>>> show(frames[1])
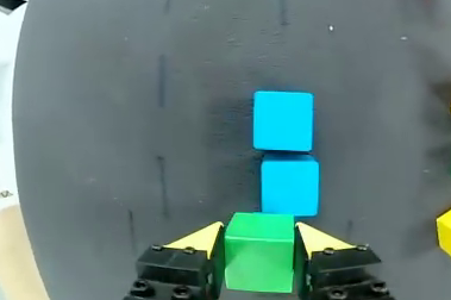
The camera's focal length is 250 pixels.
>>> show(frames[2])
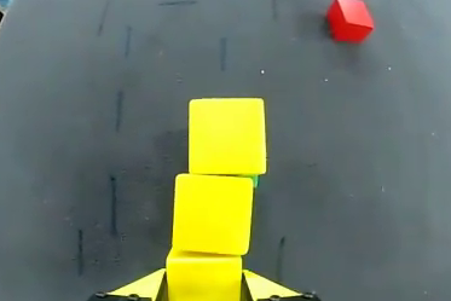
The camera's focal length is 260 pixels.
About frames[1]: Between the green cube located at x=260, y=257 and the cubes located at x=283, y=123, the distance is 2.6 inches.
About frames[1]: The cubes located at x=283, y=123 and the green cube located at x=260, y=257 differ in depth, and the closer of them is the green cube.
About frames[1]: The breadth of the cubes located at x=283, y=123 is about 1.2 inches.
